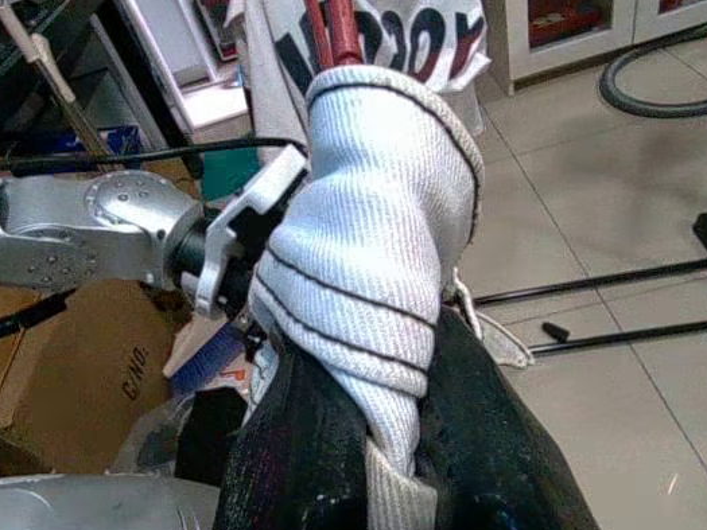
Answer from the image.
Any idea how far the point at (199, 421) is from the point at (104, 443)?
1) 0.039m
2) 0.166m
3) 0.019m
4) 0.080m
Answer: 2) 0.166m
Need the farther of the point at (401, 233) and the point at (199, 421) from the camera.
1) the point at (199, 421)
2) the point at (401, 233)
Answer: 1) the point at (199, 421)
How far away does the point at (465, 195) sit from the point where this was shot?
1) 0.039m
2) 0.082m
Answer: 2) 0.082m
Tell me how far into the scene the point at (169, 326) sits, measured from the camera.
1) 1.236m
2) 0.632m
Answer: 1) 1.236m
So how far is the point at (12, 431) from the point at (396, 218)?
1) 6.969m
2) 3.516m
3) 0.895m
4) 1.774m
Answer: 3) 0.895m
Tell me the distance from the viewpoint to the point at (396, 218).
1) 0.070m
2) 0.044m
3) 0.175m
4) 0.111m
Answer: 1) 0.070m
